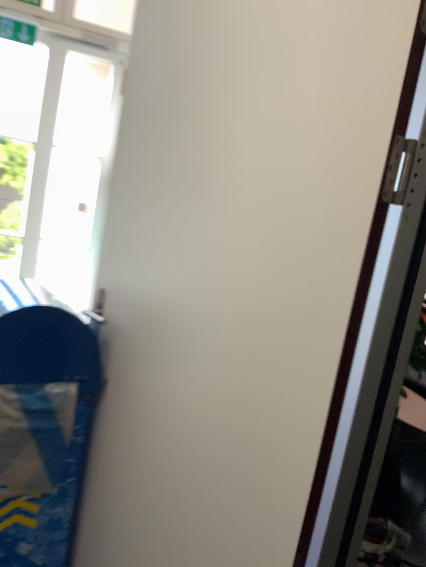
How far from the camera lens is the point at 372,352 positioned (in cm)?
94

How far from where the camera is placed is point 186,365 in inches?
47.6

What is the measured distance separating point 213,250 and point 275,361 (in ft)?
1.03

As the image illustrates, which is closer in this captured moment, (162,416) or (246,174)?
(246,174)

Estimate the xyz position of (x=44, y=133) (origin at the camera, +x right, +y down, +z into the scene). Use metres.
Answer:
(-1.39, -1.22, 3.94)

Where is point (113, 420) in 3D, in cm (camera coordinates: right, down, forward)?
(-30, 42, 145)

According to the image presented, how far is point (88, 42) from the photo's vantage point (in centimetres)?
389

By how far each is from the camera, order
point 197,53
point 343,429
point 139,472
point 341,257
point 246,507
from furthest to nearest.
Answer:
point 139,472 > point 197,53 > point 246,507 > point 343,429 > point 341,257

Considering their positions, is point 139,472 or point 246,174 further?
point 139,472

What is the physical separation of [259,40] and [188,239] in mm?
489

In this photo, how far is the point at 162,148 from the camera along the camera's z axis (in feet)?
4.34

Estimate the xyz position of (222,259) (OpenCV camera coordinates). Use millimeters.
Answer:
(19, -54, 1133)

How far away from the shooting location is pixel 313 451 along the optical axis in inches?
36.6

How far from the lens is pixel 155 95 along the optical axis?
1.35 m

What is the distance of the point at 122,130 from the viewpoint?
1.48 meters

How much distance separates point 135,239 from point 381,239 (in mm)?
734

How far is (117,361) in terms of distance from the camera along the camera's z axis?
1.45 metres

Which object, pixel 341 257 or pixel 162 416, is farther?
pixel 162 416

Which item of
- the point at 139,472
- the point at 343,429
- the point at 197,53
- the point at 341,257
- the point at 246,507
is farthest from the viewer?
the point at 139,472

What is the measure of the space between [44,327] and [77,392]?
0.77 feet

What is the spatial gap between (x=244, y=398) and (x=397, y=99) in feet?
2.19

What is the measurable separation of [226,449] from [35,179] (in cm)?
346

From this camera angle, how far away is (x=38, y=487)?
4.74ft
